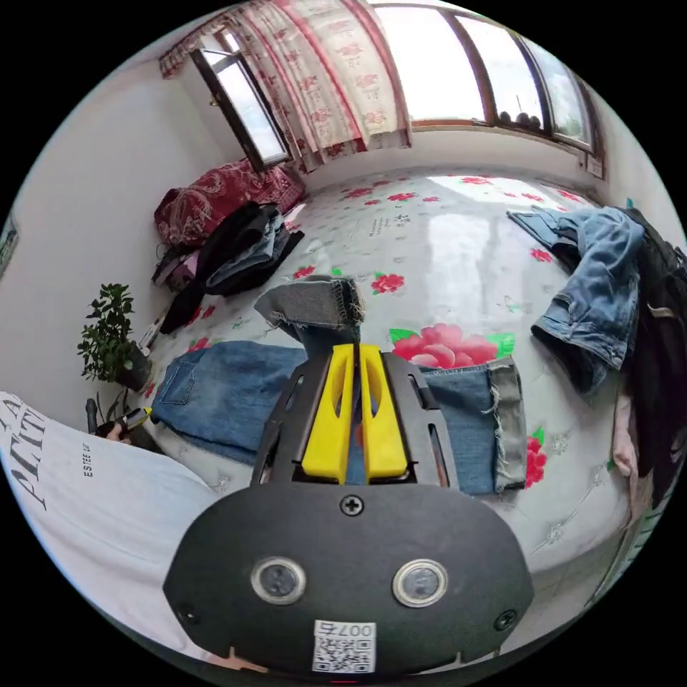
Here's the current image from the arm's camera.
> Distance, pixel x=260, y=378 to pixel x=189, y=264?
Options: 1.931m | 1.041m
1.041m
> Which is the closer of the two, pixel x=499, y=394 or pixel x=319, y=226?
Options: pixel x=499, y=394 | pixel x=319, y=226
pixel x=499, y=394
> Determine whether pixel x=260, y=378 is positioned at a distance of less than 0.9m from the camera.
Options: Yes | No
Yes
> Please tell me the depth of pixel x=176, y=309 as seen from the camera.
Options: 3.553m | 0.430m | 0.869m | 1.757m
0.869m
